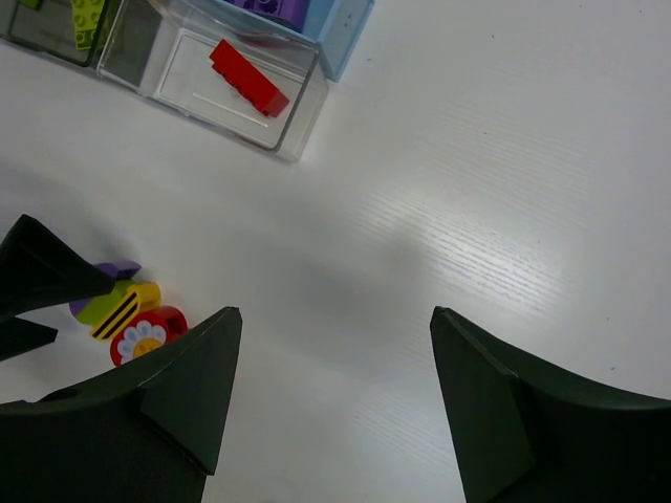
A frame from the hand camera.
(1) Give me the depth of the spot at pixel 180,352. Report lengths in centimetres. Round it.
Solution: 10 centimetres
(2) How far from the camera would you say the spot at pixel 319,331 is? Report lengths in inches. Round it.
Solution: 14 inches
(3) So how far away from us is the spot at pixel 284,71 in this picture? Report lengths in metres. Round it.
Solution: 0.36 metres
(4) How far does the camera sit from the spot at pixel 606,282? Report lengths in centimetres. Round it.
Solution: 33 centimetres
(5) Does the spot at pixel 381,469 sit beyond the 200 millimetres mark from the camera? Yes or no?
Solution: yes
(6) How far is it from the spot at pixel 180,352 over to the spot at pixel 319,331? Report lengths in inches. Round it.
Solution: 11 inches
